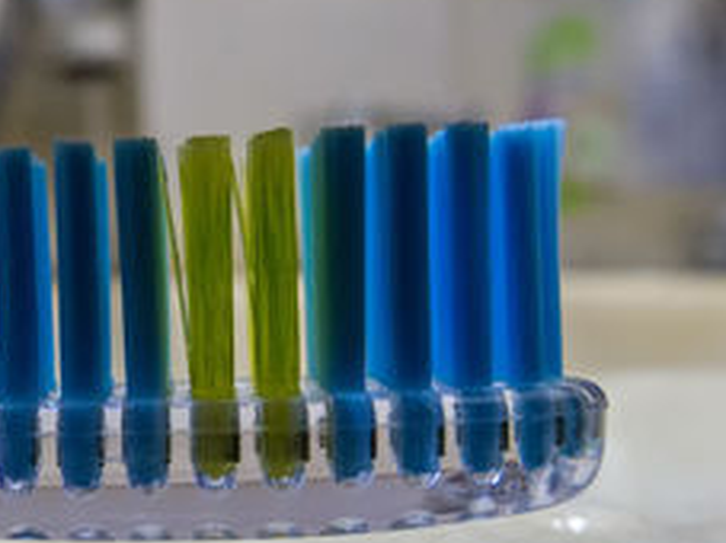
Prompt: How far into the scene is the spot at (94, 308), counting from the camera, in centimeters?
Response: 7.1 cm.

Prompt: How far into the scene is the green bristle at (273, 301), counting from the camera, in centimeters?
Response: 7.2 cm.

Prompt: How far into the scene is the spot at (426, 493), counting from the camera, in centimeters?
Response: 6.7 cm.

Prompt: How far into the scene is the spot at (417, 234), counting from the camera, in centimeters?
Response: 7.1 cm.

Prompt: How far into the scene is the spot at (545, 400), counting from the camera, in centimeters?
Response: 6.8 cm.

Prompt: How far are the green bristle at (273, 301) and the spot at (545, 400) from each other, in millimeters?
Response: 12 mm.

